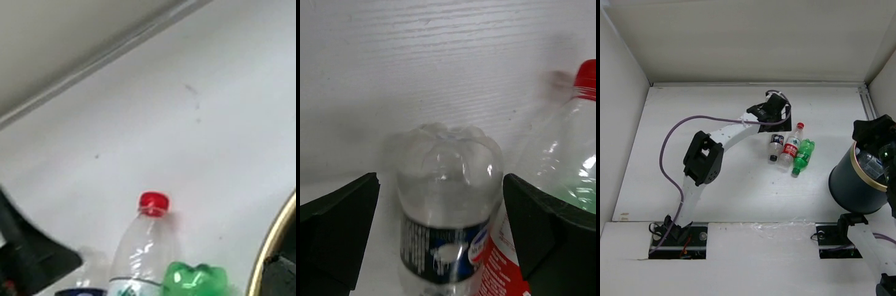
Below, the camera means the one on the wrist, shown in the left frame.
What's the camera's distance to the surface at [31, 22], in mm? 754 mm
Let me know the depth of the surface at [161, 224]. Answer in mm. 562 mm
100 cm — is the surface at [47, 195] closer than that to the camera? Yes
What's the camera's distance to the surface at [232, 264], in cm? 52.8 cm
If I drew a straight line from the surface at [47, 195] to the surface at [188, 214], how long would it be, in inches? 8.4 in
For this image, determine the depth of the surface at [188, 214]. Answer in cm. 58.1 cm
